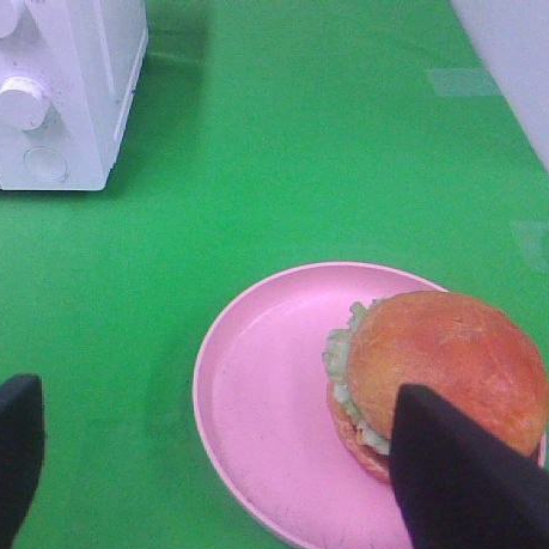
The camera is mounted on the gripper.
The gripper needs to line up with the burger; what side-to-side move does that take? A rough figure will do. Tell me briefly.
About 11 cm to the right, I think.
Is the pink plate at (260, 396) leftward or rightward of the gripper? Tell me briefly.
Should be right.
